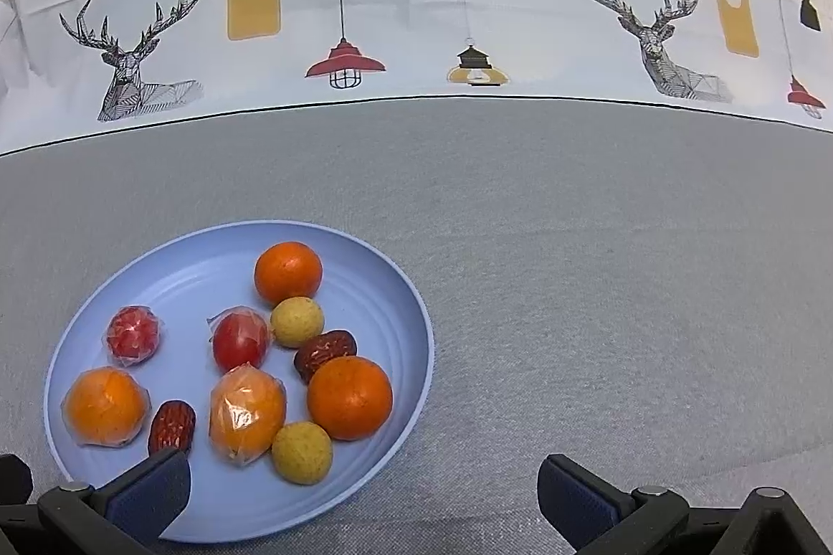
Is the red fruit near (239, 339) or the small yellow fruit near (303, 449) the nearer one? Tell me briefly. The small yellow fruit is in front.
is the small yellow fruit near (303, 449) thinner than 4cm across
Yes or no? yes
